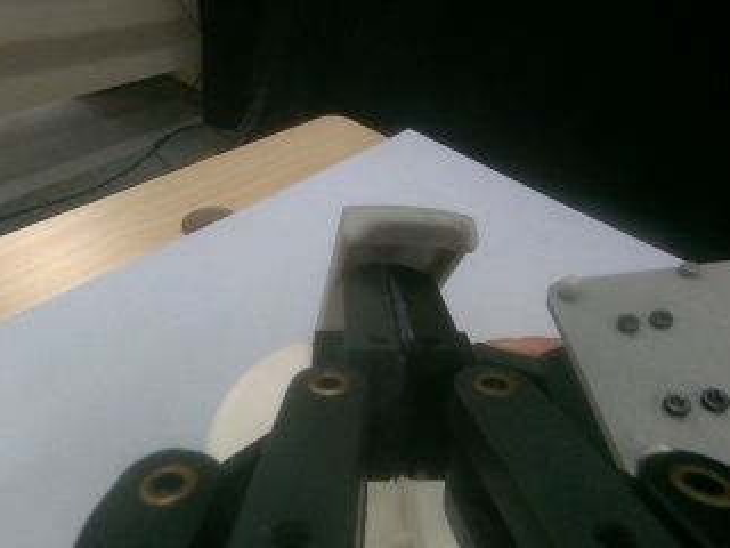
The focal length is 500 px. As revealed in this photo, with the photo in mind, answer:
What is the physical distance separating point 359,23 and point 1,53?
0.96 m

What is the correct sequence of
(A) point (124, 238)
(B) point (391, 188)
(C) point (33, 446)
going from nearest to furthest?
(C) point (33, 446)
(A) point (124, 238)
(B) point (391, 188)

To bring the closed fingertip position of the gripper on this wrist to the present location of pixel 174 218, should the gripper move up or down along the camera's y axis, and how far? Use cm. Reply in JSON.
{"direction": "up", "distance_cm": 5.2}

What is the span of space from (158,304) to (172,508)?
26.7 centimetres

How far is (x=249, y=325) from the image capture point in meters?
0.30

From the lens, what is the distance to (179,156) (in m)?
1.67

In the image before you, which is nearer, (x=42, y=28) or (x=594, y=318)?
(x=594, y=318)

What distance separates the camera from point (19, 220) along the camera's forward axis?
1306mm

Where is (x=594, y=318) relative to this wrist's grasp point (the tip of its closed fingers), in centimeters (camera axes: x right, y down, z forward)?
(4.9, 0.4, 0.4)

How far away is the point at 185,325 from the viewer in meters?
0.29

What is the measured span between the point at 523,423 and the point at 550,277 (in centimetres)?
34.6

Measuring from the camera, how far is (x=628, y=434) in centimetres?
9.3

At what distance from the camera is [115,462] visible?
224mm

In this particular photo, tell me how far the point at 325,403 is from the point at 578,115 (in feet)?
2.31

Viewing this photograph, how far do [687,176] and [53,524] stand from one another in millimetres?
705

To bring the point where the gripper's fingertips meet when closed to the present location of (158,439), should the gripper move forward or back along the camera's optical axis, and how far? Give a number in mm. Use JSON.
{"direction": "forward", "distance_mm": 124}

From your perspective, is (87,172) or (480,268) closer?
(480,268)

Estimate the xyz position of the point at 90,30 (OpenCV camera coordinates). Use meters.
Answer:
(-0.768, -0.680, 1.321)

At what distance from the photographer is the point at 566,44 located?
644 mm

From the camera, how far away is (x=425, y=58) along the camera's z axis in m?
0.79

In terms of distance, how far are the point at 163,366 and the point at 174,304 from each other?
0.154 feet

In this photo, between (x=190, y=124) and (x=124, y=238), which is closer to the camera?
(x=124, y=238)

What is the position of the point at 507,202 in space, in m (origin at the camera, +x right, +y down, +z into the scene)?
(0.129, -0.066, 0.459)

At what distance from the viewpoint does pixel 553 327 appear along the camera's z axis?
346 mm

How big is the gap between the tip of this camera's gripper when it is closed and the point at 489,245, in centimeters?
30.8

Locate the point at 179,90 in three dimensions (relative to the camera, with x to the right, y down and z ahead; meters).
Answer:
(-0.789, -0.779, 2.037)

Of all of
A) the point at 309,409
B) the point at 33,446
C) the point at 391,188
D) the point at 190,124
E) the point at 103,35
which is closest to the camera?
the point at 309,409
